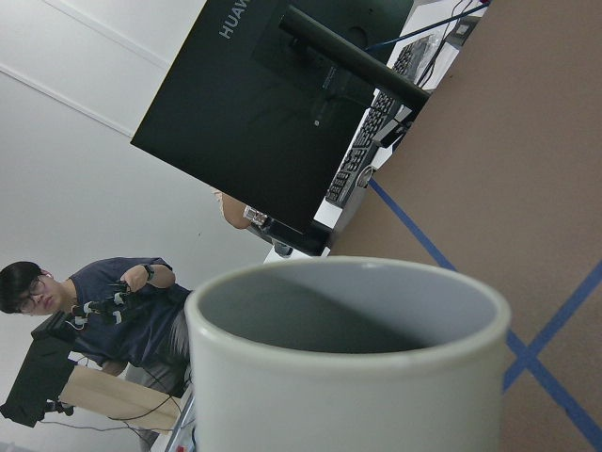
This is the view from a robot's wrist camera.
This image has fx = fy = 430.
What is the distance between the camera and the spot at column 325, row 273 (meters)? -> 0.16m from the camera.
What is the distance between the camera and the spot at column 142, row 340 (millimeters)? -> Around 1840mm.
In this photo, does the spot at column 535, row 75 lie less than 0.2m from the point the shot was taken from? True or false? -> False.
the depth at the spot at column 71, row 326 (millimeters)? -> It's about 1427mm away.
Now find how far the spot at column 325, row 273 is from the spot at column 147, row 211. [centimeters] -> Estimated: 262cm.
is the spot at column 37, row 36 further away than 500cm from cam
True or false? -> False.
